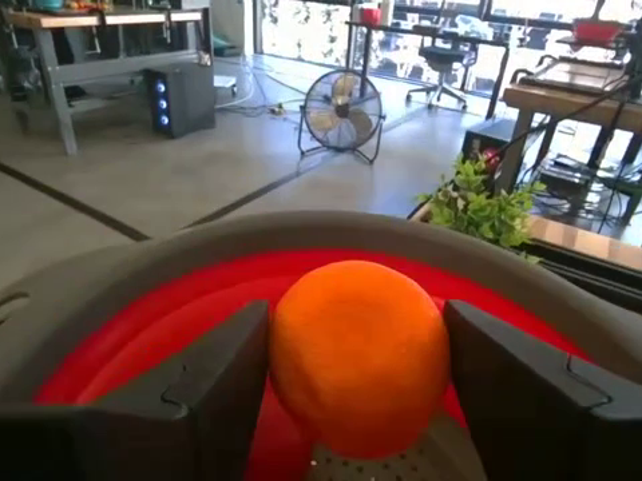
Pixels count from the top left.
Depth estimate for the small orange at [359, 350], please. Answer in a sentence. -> The depth is 0.09 m.
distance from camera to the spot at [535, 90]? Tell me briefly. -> 1.58 m, roughly.
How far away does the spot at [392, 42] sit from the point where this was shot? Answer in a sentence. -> I'd say 4.26 m.
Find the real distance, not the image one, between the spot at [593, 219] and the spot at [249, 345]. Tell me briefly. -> Straight line: 2.66 m.
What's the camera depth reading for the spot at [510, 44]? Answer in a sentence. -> The camera is 3.58 m from the spot at [510, 44].
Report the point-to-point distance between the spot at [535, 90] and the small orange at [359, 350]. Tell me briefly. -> Somewhere around 1.78 m.
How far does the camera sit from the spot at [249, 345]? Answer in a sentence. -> That's 0.08 m.
